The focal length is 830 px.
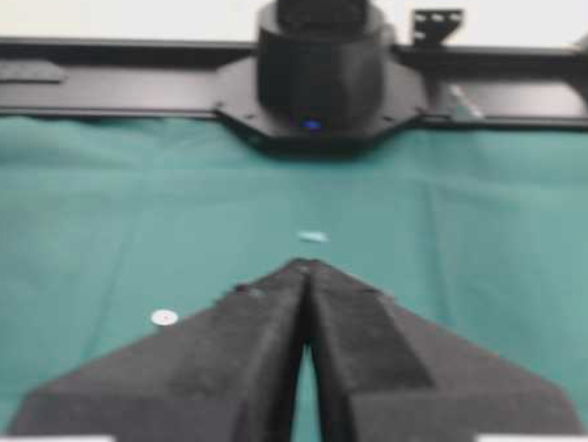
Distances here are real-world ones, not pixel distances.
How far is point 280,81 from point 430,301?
26.7 centimetres

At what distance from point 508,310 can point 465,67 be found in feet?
1.287

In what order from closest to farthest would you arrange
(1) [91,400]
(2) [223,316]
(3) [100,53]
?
1. (1) [91,400]
2. (2) [223,316]
3. (3) [100,53]

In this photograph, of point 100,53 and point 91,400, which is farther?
point 100,53

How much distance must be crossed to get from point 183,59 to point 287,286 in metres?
0.771

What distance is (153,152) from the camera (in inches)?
27.67

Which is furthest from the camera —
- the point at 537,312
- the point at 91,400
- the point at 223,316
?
the point at 537,312

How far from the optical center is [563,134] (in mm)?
759

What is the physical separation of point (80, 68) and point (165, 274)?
1.134 feet

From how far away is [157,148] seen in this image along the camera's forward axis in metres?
0.709

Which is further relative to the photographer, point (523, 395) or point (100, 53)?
point (100, 53)

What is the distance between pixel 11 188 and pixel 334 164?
0.261 metres

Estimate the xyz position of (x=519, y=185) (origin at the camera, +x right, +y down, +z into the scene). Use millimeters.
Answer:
(185, -29, 685)

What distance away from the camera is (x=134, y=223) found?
2.033ft

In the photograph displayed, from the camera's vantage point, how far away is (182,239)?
60.8 centimetres

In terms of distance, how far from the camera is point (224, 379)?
2.77 inches

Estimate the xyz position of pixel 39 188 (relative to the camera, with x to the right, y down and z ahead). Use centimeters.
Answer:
(-19.9, -2.6, 65.4)

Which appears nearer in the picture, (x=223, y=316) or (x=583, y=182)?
(x=223, y=316)

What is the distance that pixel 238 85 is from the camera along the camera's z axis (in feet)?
2.575

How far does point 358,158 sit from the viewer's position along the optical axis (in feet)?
2.332

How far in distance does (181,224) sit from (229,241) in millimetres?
42

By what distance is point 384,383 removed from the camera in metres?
0.069

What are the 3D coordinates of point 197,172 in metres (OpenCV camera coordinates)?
(-0.079, -0.039, 0.681)
